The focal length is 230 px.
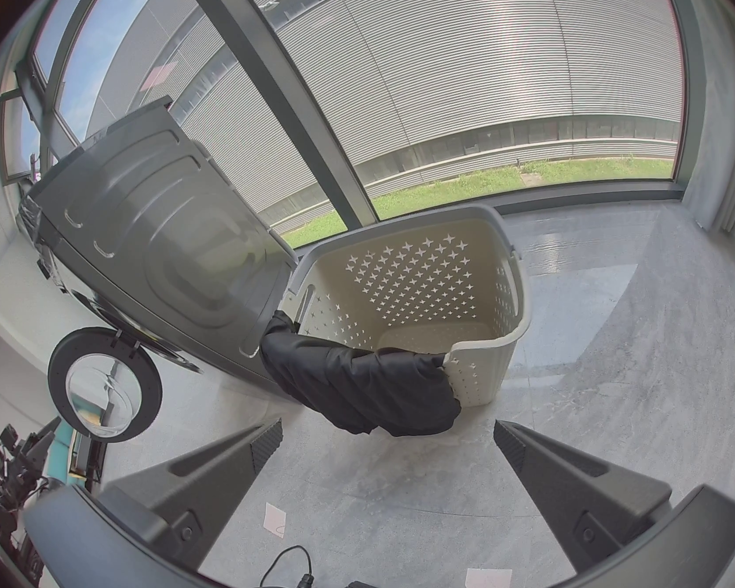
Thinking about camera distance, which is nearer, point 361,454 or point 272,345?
point 272,345

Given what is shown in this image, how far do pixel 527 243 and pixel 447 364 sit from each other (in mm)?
652

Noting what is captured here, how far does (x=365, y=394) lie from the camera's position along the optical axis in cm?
29.6

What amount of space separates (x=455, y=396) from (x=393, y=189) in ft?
2.698

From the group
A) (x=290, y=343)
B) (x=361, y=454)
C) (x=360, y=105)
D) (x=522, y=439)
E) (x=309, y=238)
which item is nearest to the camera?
(x=522, y=439)

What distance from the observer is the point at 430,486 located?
0.379 metres

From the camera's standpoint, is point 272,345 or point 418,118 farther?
point 418,118

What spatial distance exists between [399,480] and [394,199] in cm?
97.1

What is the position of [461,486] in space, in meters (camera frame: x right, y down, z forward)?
(0.190, 0.396, 0.351)

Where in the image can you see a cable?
[308,557]

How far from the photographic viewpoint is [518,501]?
0.920ft

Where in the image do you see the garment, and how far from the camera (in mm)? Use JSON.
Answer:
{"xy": [364, 389], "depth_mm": 288}

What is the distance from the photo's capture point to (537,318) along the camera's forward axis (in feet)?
1.633

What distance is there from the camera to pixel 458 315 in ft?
1.863

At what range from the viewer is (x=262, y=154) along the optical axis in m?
0.805

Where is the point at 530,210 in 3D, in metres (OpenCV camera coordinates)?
(0.624, -0.332, 0.734)

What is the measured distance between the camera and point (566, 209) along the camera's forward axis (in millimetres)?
661

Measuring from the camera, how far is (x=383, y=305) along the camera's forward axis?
589 mm

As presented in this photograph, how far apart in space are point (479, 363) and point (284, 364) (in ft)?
0.836
